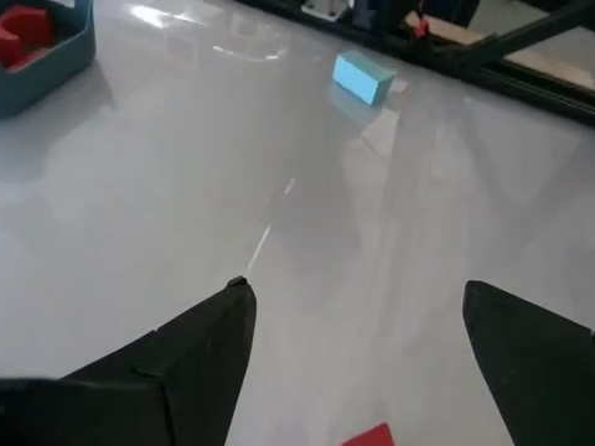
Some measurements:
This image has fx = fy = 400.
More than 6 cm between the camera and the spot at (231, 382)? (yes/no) Yes.
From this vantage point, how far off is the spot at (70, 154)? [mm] ~342 mm.
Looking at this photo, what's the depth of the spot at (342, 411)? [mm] ~246 mm.
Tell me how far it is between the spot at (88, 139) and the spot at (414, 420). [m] ~0.338 m.
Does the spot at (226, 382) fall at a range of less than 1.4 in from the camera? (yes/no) No.
